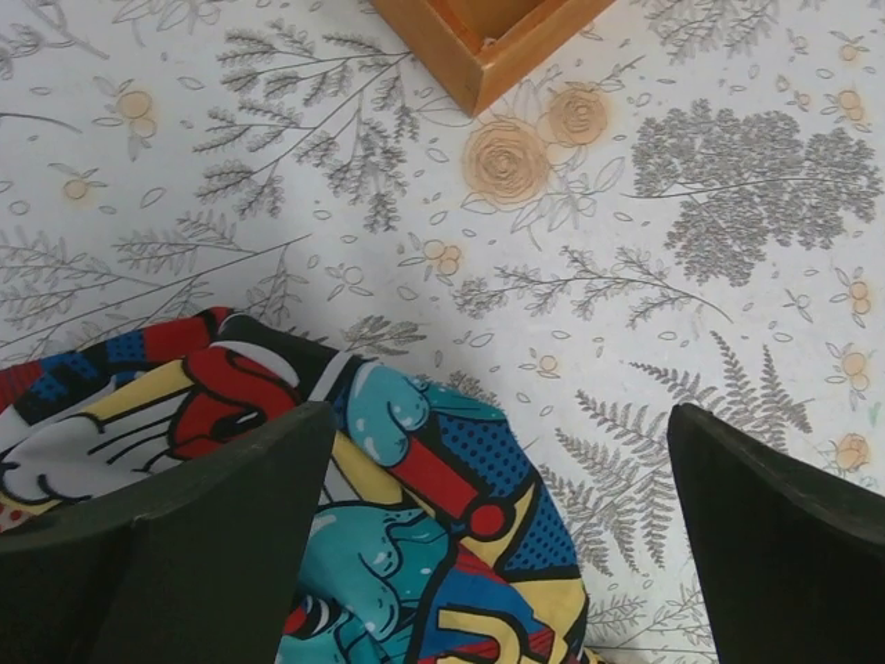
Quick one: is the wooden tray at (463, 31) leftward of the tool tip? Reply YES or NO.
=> YES
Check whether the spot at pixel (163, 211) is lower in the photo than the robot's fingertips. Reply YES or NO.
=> NO
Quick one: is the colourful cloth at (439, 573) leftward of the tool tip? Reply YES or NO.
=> YES
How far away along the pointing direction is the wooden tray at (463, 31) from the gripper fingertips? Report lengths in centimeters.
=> 14.6
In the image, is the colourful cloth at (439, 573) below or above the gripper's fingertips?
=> below
